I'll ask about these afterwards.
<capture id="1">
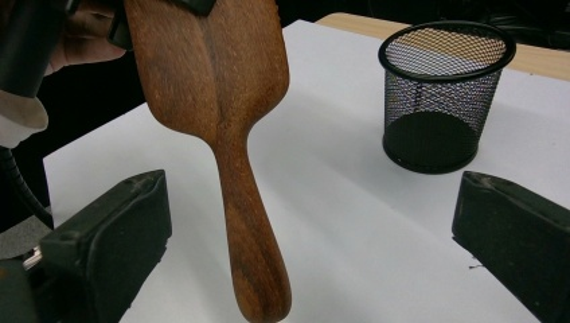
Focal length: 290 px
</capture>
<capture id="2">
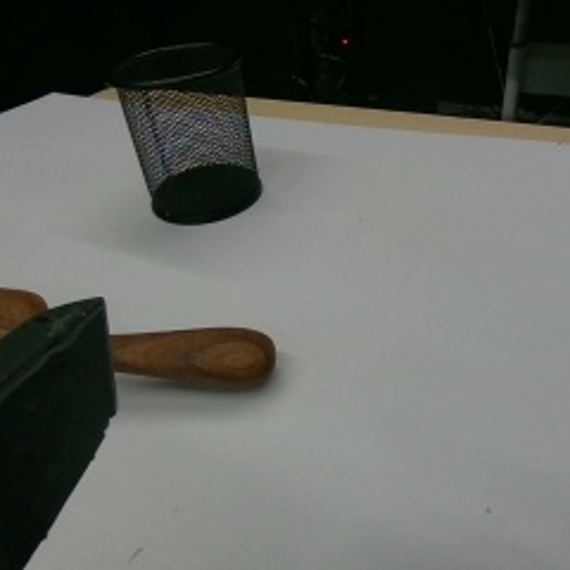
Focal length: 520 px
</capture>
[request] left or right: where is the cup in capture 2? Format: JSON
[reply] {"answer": "left"}
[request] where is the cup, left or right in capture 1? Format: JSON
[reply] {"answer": "right"}
